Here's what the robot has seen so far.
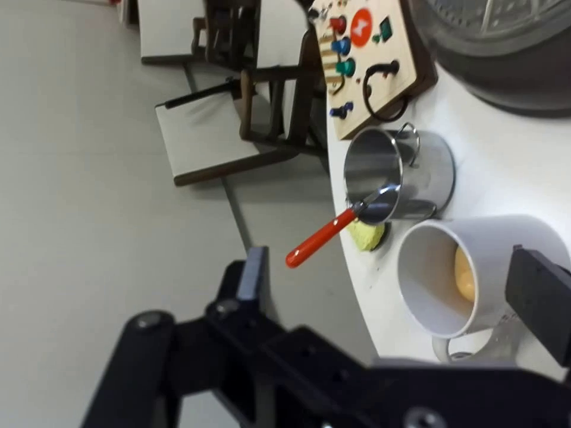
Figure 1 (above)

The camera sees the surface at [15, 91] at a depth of 1.70m.
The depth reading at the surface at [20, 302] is 1.21m.
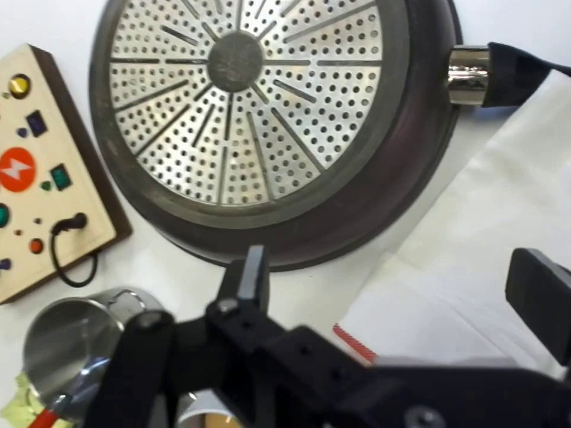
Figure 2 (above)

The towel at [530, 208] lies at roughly 0.32m from the camera.
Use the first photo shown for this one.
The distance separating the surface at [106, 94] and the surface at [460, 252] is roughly 1.83m.
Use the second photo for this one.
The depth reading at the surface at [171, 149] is 0.33m.
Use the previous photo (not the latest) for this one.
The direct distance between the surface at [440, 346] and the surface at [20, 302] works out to 1.18m.
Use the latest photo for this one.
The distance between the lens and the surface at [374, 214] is 0.31m.
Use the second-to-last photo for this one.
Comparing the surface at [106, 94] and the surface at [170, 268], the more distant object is the surface at [106, 94].
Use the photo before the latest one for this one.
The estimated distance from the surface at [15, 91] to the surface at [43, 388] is 1.17m.
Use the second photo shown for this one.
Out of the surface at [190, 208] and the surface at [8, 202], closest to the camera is the surface at [190, 208].
